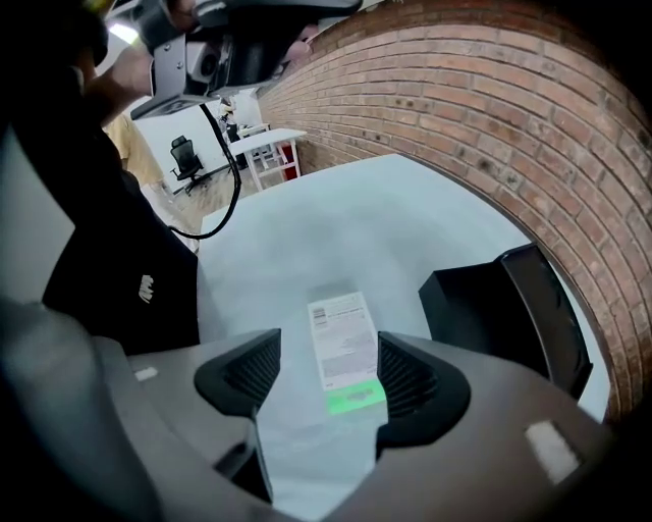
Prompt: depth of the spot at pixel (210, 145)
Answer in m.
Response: 2.277 m.

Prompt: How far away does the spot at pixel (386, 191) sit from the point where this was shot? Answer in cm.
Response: 36.2 cm.

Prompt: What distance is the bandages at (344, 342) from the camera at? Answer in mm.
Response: 173 mm.

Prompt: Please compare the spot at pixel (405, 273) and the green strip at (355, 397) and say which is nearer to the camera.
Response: The green strip at (355, 397).

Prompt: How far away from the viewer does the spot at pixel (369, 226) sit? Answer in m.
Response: 0.287 m.

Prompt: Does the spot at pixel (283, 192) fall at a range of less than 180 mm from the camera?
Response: No.

